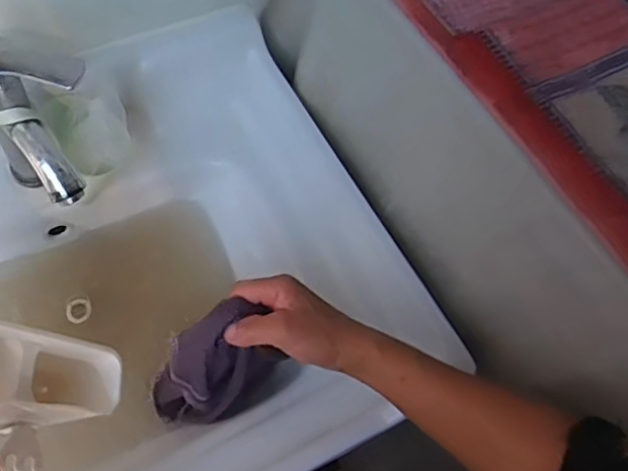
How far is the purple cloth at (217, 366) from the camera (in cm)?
51.7
